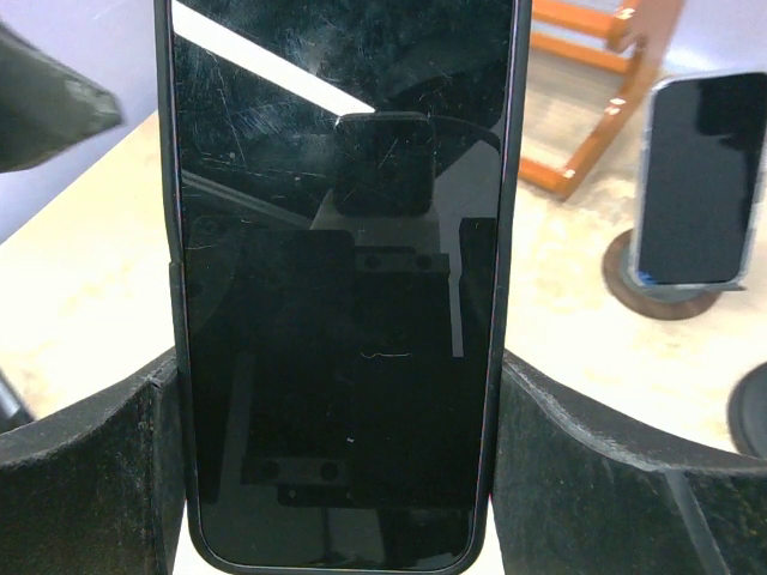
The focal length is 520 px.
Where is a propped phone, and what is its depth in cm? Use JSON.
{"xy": [700, 180], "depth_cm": 35.1}
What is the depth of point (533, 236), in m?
0.491
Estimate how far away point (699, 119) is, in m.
0.335
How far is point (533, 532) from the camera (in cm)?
9.9
